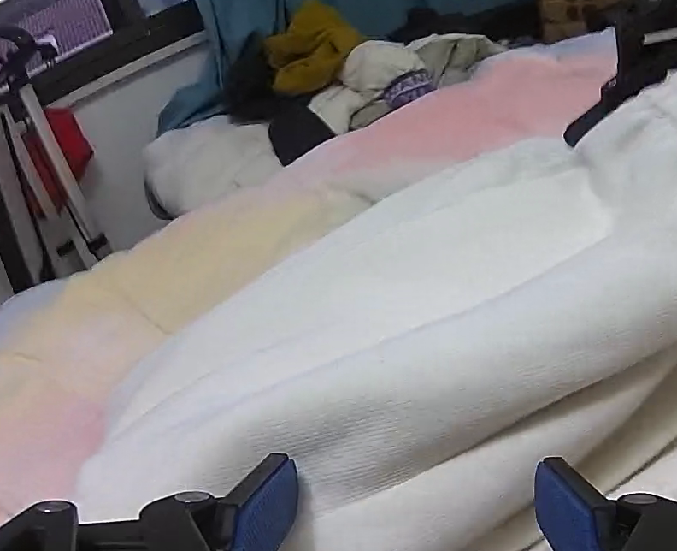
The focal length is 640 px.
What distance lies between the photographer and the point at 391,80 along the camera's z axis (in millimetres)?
1349

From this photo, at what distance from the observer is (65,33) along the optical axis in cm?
185.6

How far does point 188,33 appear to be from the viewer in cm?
180.9

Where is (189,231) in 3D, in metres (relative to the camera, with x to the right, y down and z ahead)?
(-0.172, -0.051, 0.723)

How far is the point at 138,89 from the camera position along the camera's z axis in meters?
1.777

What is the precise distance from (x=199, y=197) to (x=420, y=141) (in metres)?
0.756

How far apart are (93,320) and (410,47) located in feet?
3.569

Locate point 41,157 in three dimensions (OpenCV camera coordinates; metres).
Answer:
(-0.775, -0.311, 1.512)

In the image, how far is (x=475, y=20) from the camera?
178.8 cm

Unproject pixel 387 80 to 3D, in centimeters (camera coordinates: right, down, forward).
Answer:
(10.0, -42.5, 134.9)

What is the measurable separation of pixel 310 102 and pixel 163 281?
34.98 inches

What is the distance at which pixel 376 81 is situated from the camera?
1.355 m

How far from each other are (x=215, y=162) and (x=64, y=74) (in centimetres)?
74.7

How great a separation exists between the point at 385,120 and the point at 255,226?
0.241 meters

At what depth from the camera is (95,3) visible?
1854 mm

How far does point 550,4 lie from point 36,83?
60.97 inches

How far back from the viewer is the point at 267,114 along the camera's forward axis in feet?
4.868

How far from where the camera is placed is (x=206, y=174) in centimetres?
139.2
